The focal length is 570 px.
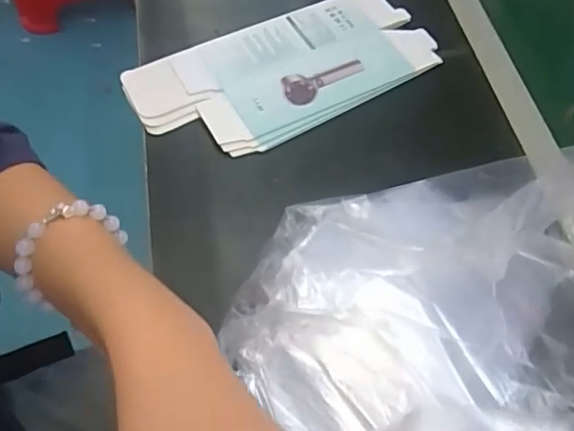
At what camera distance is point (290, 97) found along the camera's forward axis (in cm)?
47.4

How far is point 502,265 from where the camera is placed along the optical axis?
372 millimetres

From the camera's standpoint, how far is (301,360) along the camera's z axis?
360 millimetres

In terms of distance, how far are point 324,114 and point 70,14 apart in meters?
1.122

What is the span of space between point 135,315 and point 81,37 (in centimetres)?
130.3

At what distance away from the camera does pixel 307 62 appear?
1.604ft

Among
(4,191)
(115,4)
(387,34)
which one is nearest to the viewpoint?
(4,191)

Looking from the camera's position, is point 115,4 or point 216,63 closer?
point 216,63

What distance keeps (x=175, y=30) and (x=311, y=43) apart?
0.408ft

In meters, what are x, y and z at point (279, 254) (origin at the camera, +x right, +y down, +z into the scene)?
(-0.005, 0.027, 0.401)

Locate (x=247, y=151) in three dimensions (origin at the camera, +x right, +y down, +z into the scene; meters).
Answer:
(-0.032, -0.052, 0.454)

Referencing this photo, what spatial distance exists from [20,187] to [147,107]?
0.541 feet

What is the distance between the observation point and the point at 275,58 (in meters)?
0.491

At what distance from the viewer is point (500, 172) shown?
44.3 centimetres

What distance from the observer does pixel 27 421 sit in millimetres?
474

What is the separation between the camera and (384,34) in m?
0.513

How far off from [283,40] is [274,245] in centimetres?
20.5

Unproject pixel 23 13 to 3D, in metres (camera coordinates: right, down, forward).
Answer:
(-0.633, -0.487, 1.340)

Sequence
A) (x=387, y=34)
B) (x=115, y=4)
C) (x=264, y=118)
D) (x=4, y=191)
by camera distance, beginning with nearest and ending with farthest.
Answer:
(x=4, y=191)
(x=264, y=118)
(x=387, y=34)
(x=115, y=4)

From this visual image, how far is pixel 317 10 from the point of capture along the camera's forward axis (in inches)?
20.86

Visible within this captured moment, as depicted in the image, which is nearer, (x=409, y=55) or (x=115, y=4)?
(x=409, y=55)

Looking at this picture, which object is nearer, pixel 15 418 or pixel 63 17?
pixel 15 418

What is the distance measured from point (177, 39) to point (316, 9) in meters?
0.135
